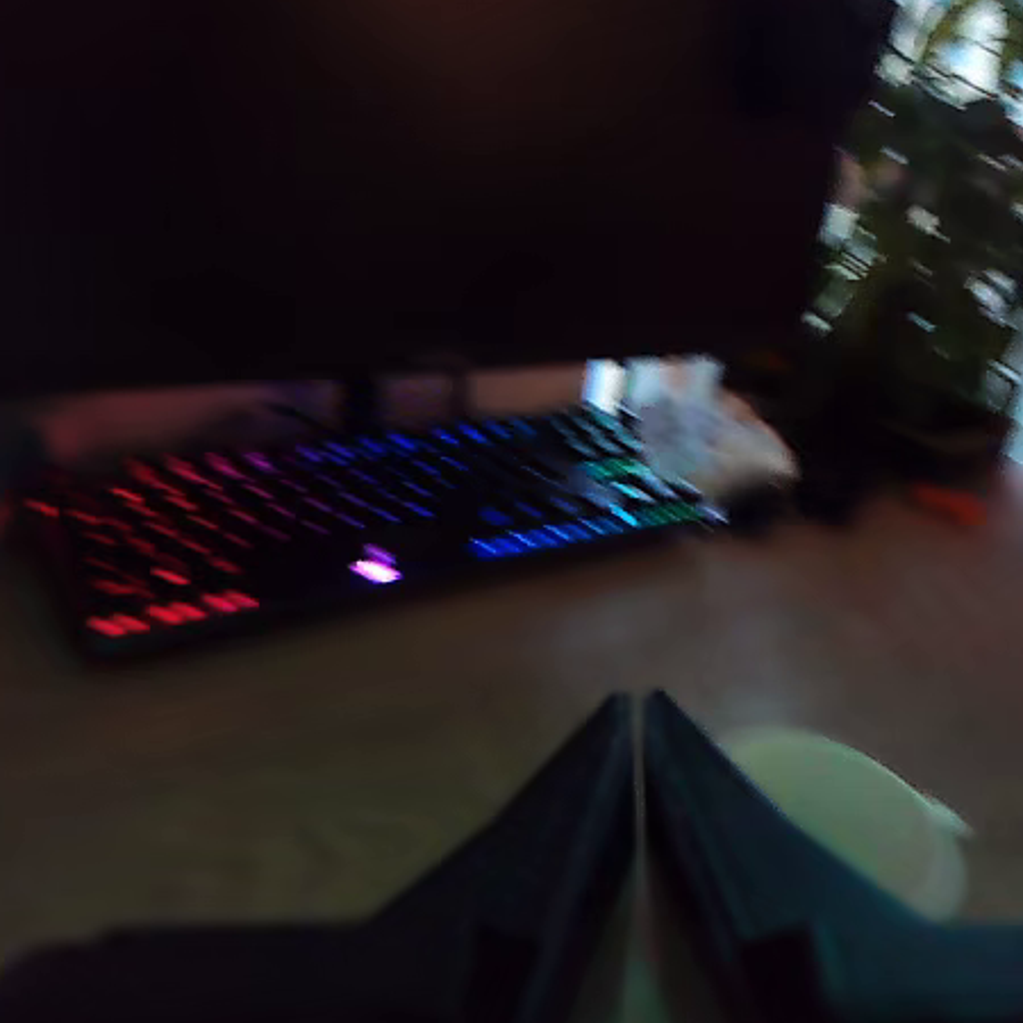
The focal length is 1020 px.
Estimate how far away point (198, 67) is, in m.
0.420
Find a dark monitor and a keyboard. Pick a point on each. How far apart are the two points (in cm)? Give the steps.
Dark monitor: at (164, 160), depth ≈ 42.9 cm
Keyboard: at (169, 551), depth ≈ 47.9 cm
Difference across the image ≈ 16.7 cm
Depth difference = 47.9 − 42.9 = 5.0 cm
Distance = √(difference across the image² + depth difference²) = √(16.7² + 5.0²) = 17.4 cm
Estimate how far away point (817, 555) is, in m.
0.654
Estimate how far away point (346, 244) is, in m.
0.488
